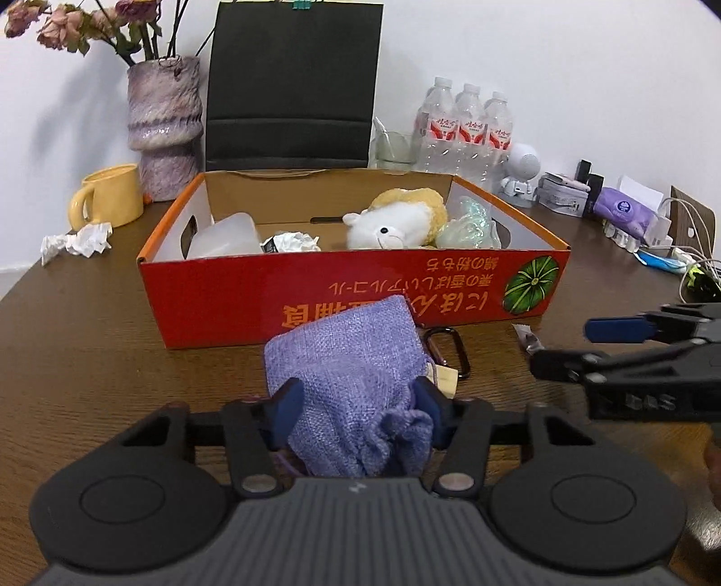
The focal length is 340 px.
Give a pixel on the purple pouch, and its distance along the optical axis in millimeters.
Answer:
(347, 360), 170 millimeters

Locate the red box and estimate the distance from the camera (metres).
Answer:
(315,288), 0.208 metres

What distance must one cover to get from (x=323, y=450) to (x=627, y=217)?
71.3cm

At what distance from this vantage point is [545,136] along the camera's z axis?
0.628 m

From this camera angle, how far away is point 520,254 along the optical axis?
0.766 feet

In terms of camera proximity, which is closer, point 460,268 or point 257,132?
point 460,268

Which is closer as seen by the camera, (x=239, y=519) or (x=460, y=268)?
(x=239, y=519)

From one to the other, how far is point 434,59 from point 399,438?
2.167ft

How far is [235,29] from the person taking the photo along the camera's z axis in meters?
0.348

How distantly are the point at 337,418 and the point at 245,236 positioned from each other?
0.173 meters

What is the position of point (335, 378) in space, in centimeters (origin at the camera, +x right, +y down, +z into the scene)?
(-1.1, 3.3, 14.4)

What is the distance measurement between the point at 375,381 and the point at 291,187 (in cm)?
30.8

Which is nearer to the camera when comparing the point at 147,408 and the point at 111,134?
the point at 147,408

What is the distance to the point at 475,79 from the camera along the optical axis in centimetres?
54.2

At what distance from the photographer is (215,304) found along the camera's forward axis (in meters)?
0.197

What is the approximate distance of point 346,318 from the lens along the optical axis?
0.681ft

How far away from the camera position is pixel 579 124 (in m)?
0.613

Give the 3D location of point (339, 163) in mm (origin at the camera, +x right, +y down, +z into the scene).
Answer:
(-32, -218, 496)

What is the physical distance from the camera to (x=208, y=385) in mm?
193
